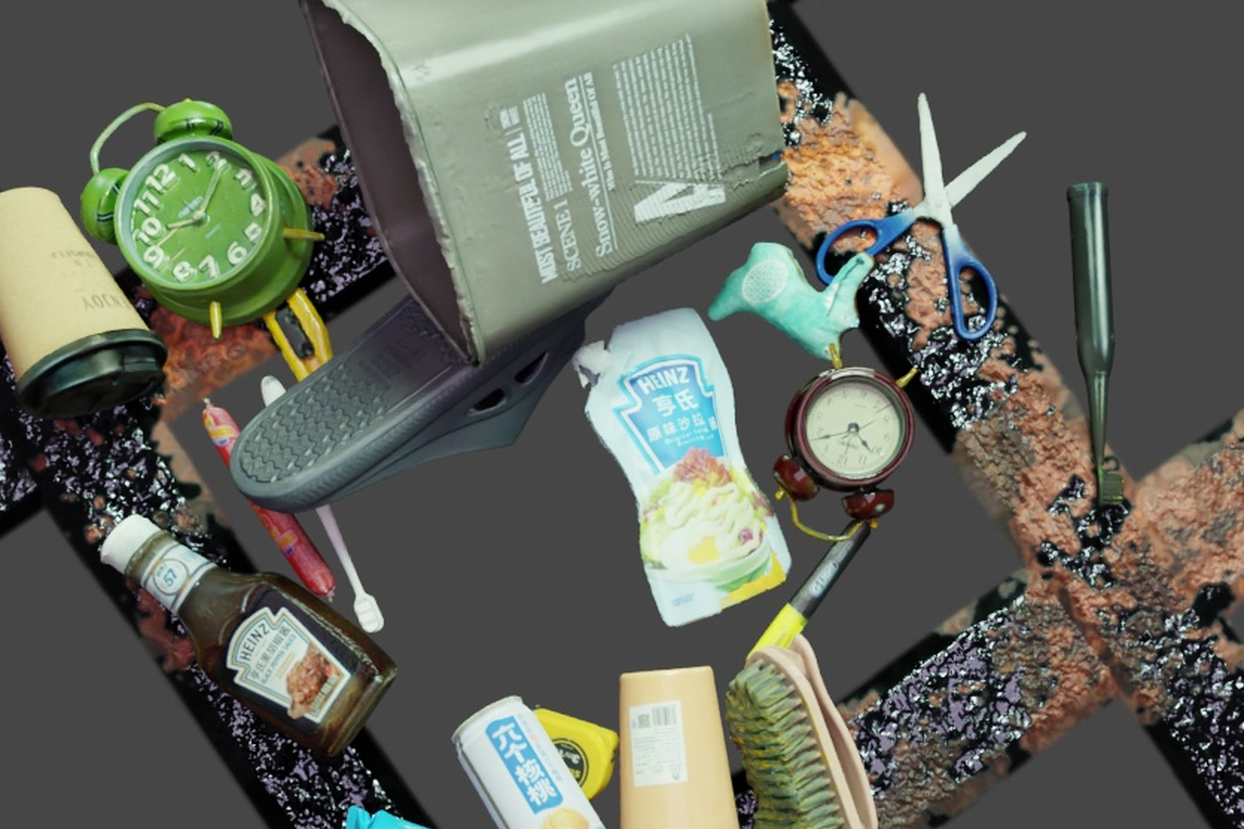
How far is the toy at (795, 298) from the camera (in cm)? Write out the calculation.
Edge pixels: (727, 277), (858, 325)
Physical size ~ 9.1 cm
Size in the image = sqrt((858 - 727)**2 + (325 - 277)**2) = 140 px
Focal length ~ 1370 px
Distance = focal length * physical size / size in the image = 1370 * 9.1 / 140 = 89.0 cm
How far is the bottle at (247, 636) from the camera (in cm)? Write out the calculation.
Edge pixels: (112, 528), (370, 715)
Physical size ~ 20.1 cm
Size in the image = sqrt((370 - 112)**2 + (715 - 528)**2) = 319 px
Distance = focal length * physical size / size in the image = 1370 * 20.1 / 319 = 86.3 cm
